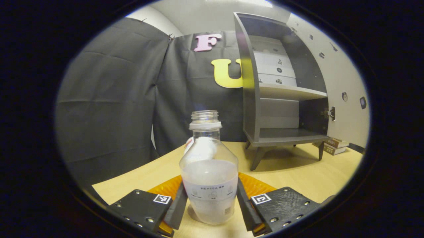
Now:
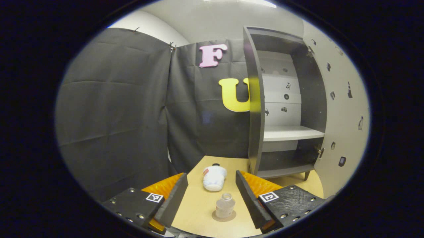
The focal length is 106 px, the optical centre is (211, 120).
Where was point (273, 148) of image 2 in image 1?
[272, 123]
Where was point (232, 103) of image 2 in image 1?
[224, 80]
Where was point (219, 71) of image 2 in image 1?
[212, 54]
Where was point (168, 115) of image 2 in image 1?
[157, 93]
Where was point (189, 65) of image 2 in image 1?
[185, 50]
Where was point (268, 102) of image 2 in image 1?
[261, 73]
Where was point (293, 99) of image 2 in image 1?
[287, 73]
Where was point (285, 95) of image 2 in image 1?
[278, 68]
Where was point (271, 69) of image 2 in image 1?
[261, 48]
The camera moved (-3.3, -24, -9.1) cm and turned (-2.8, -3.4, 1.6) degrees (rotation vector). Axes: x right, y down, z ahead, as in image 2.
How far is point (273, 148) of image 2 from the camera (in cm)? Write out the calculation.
In image 1: (272, 123)
Lens distortion: too large to triangulate
Estimated depth: about 62.6 cm
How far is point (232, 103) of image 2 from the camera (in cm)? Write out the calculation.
In image 1: (224, 80)
Lens distortion: too large to triangulate
Estimated depth: about 82.9 cm
